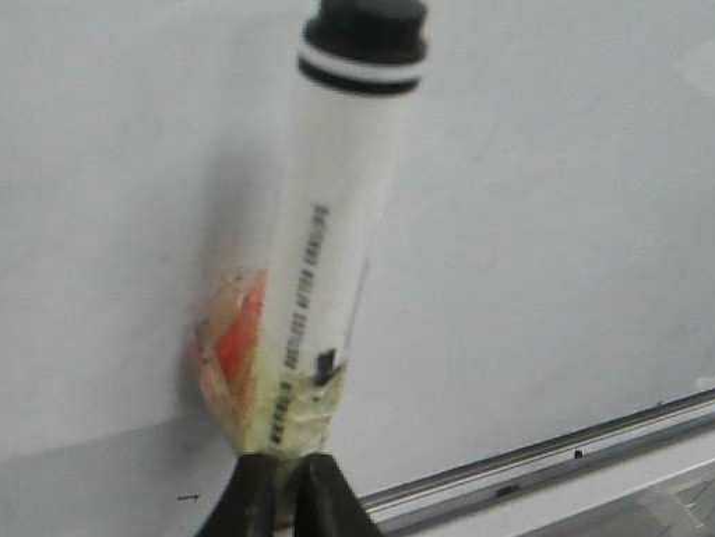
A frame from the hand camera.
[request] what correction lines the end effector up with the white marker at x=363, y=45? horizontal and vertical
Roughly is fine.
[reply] Right: 9 millimetres; up: 72 millimetres
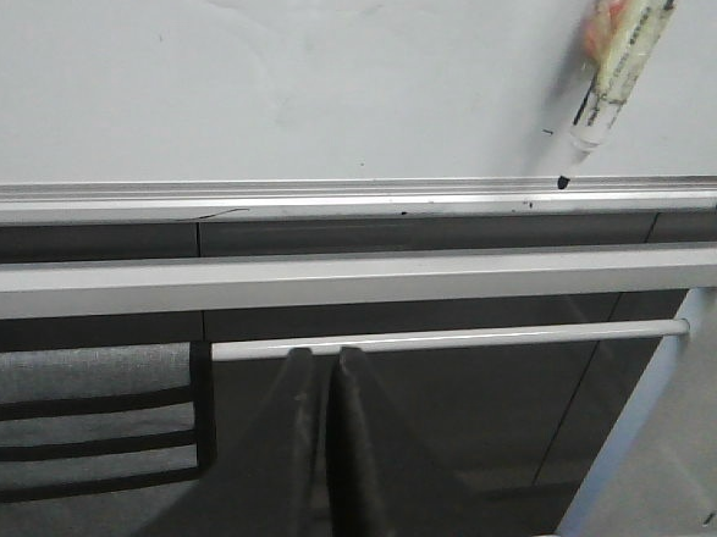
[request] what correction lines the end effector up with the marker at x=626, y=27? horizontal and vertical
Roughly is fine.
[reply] Right: 117 millimetres; up: 59 millimetres
